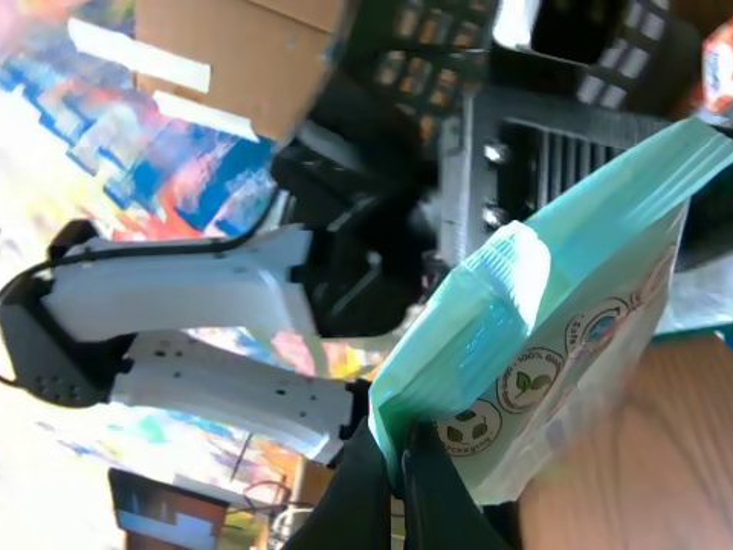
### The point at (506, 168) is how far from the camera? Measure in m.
around 0.156 m

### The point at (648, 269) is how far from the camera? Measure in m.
around 0.103 m

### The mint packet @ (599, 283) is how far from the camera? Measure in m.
around 0.099 m

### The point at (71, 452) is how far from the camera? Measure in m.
around 1.876 m

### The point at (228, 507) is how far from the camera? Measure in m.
around 1.546 m

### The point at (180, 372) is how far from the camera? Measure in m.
around 0.410 m

